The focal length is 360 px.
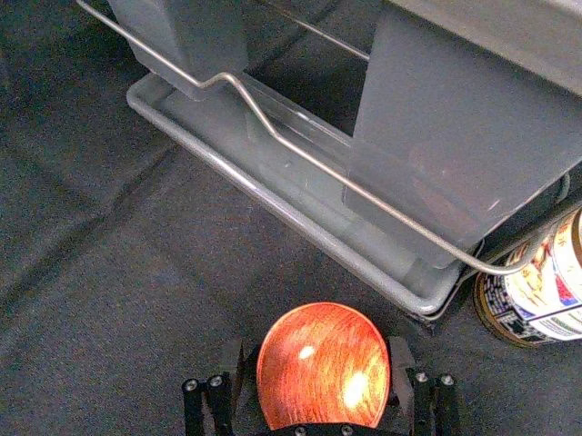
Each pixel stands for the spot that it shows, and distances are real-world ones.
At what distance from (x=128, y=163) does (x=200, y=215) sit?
0.065 m

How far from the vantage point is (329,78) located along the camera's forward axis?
26.9 cm

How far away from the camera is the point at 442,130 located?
0.331 ft

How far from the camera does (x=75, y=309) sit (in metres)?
0.200

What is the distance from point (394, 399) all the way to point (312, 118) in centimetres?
16.8

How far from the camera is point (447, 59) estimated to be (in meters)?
0.084

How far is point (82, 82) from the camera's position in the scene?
0.868 ft

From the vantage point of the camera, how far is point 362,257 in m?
0.190

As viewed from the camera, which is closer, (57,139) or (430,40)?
(430,40)

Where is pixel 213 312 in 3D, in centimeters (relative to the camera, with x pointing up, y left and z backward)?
(-5.2, 4.3, -19.9)

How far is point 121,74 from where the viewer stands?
267mm

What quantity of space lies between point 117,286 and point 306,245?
111mm

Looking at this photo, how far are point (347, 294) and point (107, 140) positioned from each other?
18.9 cm

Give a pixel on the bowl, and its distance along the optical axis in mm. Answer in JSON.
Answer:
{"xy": [323, 364], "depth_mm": 173}

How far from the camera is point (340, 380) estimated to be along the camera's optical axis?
171 millimetres

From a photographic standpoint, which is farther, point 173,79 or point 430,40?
point 173,79

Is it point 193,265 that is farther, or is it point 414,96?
point 193,265

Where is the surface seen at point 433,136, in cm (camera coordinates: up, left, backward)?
(2.4, -4.2, -10.5)
